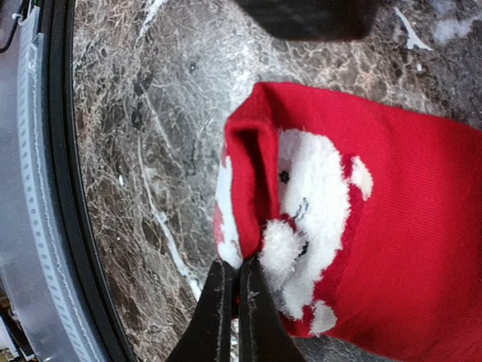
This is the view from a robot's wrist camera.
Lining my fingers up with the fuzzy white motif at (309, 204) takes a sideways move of 0.022m right.
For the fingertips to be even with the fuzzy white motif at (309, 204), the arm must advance 0.010m.
